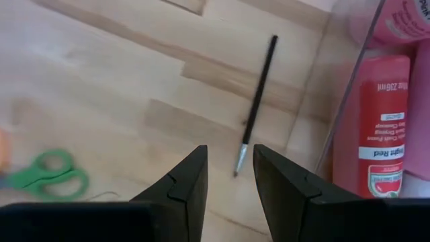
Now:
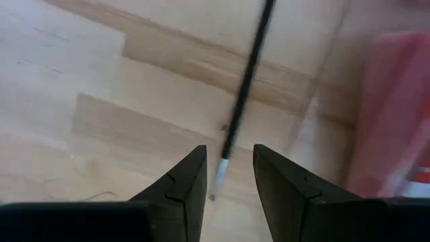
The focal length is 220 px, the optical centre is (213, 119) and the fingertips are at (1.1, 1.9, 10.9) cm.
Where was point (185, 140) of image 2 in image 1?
[216, 131]
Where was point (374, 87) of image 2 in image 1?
[336, 103]
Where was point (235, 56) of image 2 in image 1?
[251, 76]
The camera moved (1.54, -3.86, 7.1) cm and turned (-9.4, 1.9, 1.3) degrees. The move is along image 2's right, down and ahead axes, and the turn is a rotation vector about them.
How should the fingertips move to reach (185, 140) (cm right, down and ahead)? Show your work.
Match in image 1: (216, 131)
Lens distortion: small
With the camera's turn undone = (216, 131) rotated by (9.4, -1.9, -1.3) degrees = (209, 95)
Parallax in y = 95 - 140 = -45 px
Pixels from centre = 95 - 119 = -24 px
Depth = (focal length * move down - pixels from centre * move ahead) / parallax = (220 * (-3.86) - (-24) * 7.1) / (-45) = (-849.2 - (-170.4)) / (-45) = -678.8 / (-45) = 15.1 cm
Right of the camera = (x - centre x) * depth / focal length = (185 - 213) * 15.1 / 220 = -1.9 cm
Down from the camera = (y - centre y) * depth / focal length = (140 - 119) * 15.1 / 220 = 1.4 cm
From the fingertips = (right, down, depth) - fingertips = (-1.9, 1.4, 15.1) - (1.1, 1.9, 10.9) = (-3.0, -0.5, 4.2) cm
Between the fingers? no
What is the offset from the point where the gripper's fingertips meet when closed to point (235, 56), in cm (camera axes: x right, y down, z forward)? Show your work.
Match in image 1: (251, 76)
Lens distortion: small
With the camera's turn undone = (251, 76) rotated by (9.4, -1.9, -1.3) degrees = (244, 36)
Parallax in y = 36 - 56 = -20 px
Pixels from centre = 36 - 119 = -83 px
Depth = (focal length * move down - pixels from centre * move ahead) / parallax = (220 * (-3.86) - (-83) * 7.1) / (-20) = (-849.2 - (-589.3)) / (-20) = -259.9 / (-20) = 13.0 cm
Right of the camera = (x - centre x) * depth / focal length = (235 - 213) * 13.0 / 220 = 1.3 cm
Down from the camera = (y - centre y) * depth / focal length = (56 - 119) * 13.0 / 220 = -3.7 cm
From the fingertips = (right, down, depth) - fingertips = (1.3, -3.7, 13.0) - (1.1, 1.9, 10.9) = (0.2, -5.6, 2.1) cm
Between the fingers? no
